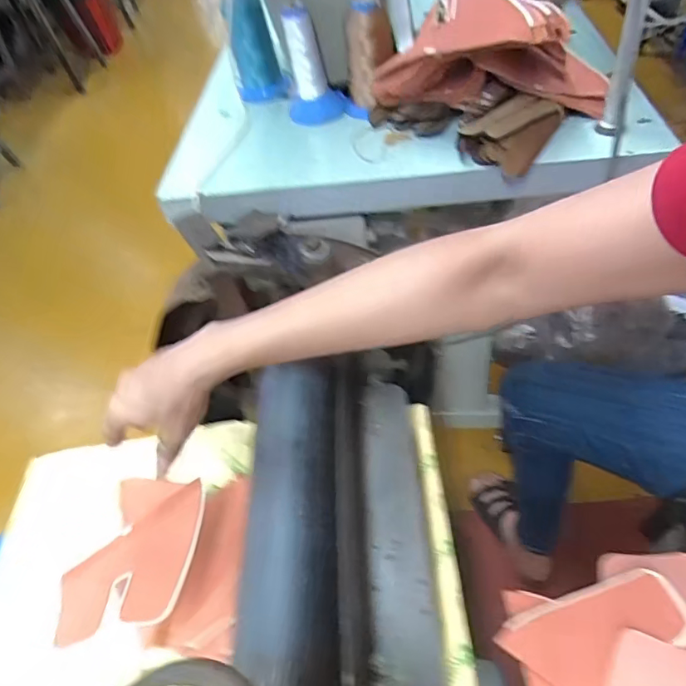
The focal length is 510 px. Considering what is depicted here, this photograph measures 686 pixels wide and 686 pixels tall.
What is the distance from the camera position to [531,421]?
648 millimetres

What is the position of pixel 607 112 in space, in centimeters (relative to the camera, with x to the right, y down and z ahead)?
(26.4, -23.0, 49.8)

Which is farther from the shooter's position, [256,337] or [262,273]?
[262,273]

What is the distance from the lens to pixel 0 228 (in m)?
2.075

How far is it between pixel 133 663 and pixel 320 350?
396 millimetres

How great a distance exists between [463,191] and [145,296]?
1912mm

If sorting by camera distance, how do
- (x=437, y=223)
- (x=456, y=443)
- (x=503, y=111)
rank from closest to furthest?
(x=503, y=111) → (x=437, y=223) → (x=456, y=443)

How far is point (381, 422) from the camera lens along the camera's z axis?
53.5cm

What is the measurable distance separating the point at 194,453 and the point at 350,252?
0.312 meters

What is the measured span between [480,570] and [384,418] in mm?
601

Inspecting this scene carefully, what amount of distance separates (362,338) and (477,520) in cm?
81.1

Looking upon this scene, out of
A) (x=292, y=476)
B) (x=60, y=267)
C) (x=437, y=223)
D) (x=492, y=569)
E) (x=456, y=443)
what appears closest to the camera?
(x=292, y=476)

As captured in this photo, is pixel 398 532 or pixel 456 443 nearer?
pixel 398 532

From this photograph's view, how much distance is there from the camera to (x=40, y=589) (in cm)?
58.2

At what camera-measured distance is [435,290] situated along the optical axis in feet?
1.064

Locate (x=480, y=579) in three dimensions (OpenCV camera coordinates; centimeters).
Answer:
(26.5, 45.3, 95.3)

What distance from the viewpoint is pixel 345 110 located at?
61.4 cm

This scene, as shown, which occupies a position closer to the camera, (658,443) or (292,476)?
(292,476)

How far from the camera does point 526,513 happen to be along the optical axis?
822mm

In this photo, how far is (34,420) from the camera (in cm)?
142.0

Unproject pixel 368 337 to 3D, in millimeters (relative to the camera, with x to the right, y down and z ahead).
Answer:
(18, -4, 351)

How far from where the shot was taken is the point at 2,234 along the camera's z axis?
2.078 metres

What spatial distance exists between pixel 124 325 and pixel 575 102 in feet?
6.486
